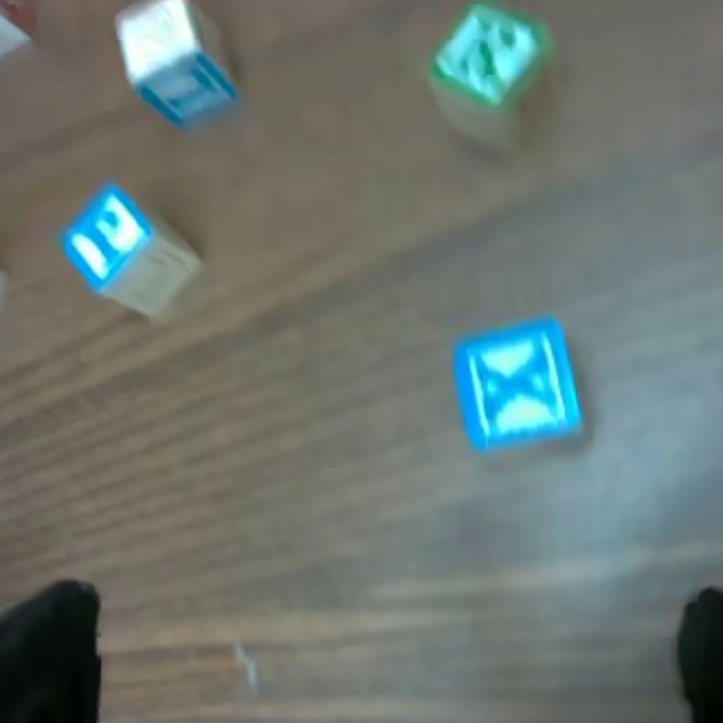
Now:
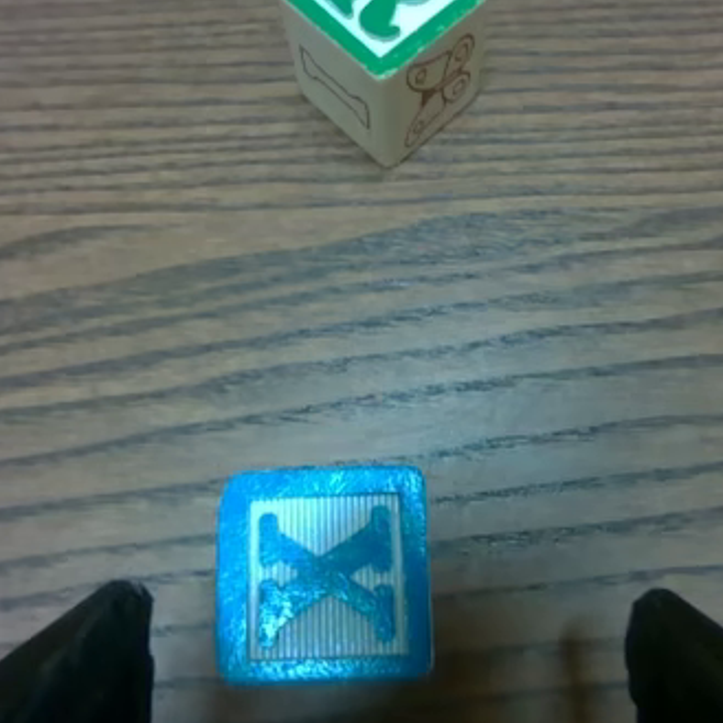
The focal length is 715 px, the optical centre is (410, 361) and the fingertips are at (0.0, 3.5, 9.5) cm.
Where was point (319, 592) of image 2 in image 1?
[514, 395]
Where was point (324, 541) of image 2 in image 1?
[511, 368]
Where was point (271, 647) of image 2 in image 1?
[496, 429]
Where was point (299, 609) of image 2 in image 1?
[506, 407]
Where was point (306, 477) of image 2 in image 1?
[495, 338]
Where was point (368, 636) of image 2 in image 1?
[543, 412]
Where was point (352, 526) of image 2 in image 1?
[524, 356]
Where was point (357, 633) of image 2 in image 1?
[538, 412]
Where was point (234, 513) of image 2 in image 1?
[462, 364]
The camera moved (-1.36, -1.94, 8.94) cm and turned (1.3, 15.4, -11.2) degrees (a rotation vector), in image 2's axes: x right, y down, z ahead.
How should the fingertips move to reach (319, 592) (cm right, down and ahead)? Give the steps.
In image 1: (514, 395)
Lens distortion: small
With the camera's turn undone = (514, 395) rotated by (-1.3, -15.4, 11.2) degrees = (312, 412)
Disparity in y = 412 − 592 = -180 px
Pixels from centre = 412 − 361 = 51 px
Depth = (focal length × move down − pixels from centre × move ahead) ÷ disparity = (715 × (-1.94) − 51 × 8.94) ÷ (-180) = (-1387.1 − 455.94) ÷ (-180) = -1843.04 ÷ (-180) = 10.2 cm
Right of the camera = (x − centre x) × depth ÷ focal length = (319 − 410) × 10.2 ÷ 715 = -1.3 cm
Down from the camera = (y − centre y) × depth ÷ focal length = (592 − 361) × 10.2 ÷ 715 = 3.3 cm
Offset = (right, down, depth) − fingertips = (-1.3, 3.3, 10.2) − (0.0, 3.5, 9.5) = (-1.3, -0.2, 0.7) cm
Between the fingers? maybe
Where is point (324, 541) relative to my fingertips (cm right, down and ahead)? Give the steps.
In image 1: (511, 368)
Lens distortion: small
With the camera's turn undone = (511, 368) rotated by (-1.3, -15.4, 11.2) degrees = (314, 385)
Disparity in y = 385 − 541 = -156 px
Pixels from centre = 385 − 361 = 24 px
Depth = (focal length × move down − pixels from centre × move ahead) ÷ disparity = (715 × (-1.94) − 24 × 8.94) ÷ (-156) = (-1387.1 − 214.56) ÷ (-156) = -1601.66 ÷ (-156) = 10.3 cm
Right of the camera = (x − centre x) × depth ÷ focal length = (324 − 410) × 10.3 ÷ 715 = -1.2 cm
Down from the camera = (y − centre y) × depth ÷ focal length = (541 − 361) × 10.3 ÷ 715 = 2.6 cm
Offset = (right, down, depth) − fingertips = (-1.2, 2.6, 10.3) − (0.0, 3.5, 9.5) = (-1.2, -0.9, 0.8) cm
Between the fingers? maybe
